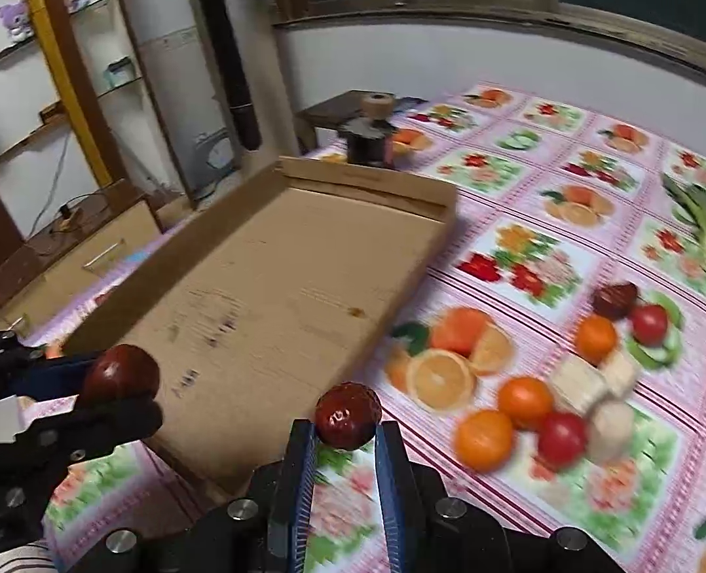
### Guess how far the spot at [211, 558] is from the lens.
5.8 centimetres

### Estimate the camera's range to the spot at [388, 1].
145.2 centimetres

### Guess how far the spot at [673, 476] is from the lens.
16.4 centimetres

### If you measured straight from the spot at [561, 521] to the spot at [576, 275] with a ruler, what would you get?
20.0 centimetres

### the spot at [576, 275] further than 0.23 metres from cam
Yes

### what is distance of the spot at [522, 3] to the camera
111.2 centimetres

